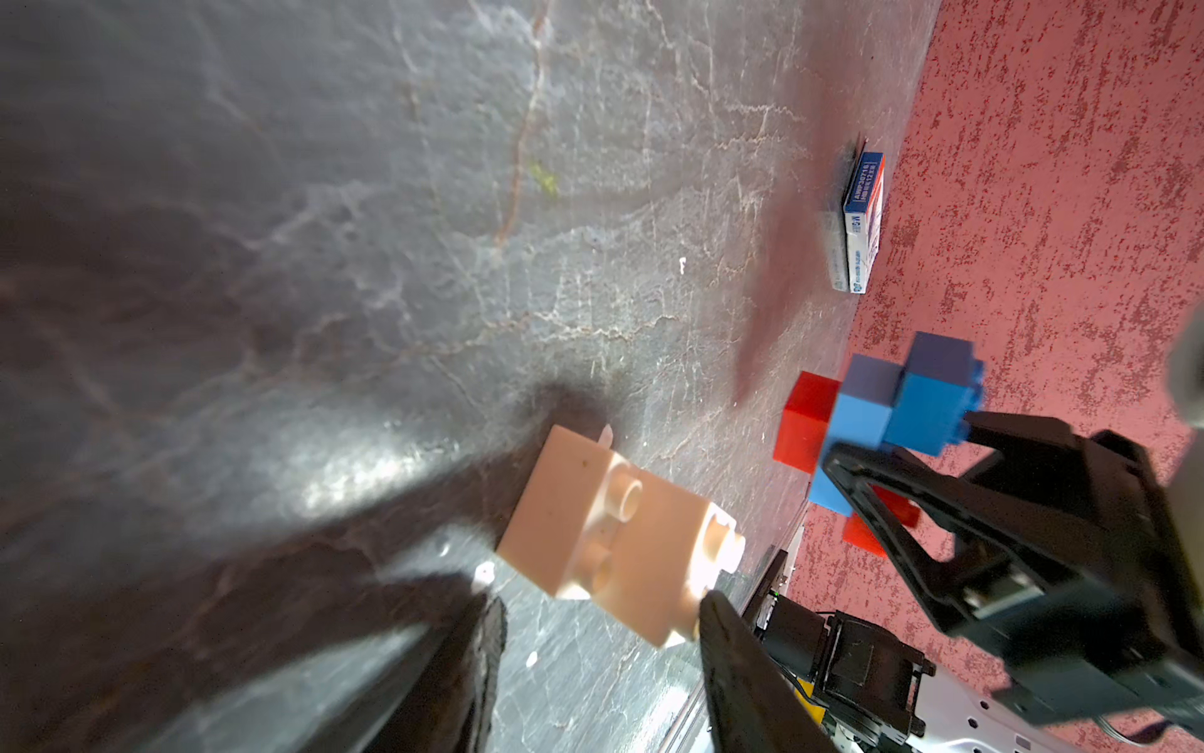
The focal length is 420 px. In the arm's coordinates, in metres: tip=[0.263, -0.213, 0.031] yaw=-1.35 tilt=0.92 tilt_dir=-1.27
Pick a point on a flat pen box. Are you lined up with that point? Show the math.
Flat pen box: at (861, 221)
Spot straight below the gripper: (598, 614)
Gap right in the image ≈ 0.363 m
Gap up in the image ≈ 0.056 m
Image right, in the arm's axes = (cos(yaw), sin(yaw)) = (cos(-1.35), sin(-1.35)) = (0.219, -0.976)
Image up, in the arm's axes = (-sin(yaw), cos(yaw)) = (0.976, 0.219)
Move = gap right * image right + gap up * image up = 0.363 * (0.219, -0.976) + 0.056 * (0.976, 0.219) = (0.134, -0.342) m
Goal = tip + move = (0.263, -0.213) + (0.134, -0.342) = (0.397, -0.555) m
Length of the move = sqrt(0.134^2 + (-0.342)^2) = 0.367 m
Lined up (within 0.02 m)? 0.367 >= 0.02, so no
